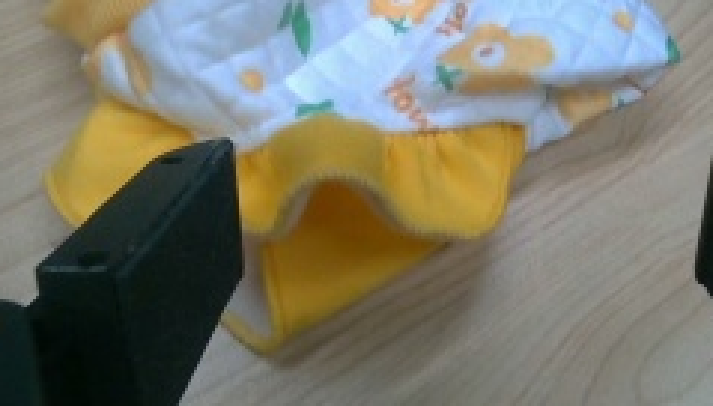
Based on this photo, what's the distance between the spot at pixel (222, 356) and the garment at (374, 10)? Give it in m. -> 0.103 m
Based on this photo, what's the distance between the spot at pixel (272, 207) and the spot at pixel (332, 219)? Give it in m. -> 0.029 m
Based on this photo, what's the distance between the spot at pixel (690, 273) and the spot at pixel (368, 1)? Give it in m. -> 0.117 m
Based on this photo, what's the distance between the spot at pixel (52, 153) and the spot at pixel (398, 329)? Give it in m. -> 0.103 m
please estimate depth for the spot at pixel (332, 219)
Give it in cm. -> 15.7 cm
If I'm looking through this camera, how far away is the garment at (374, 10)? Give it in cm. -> 18.5 cm
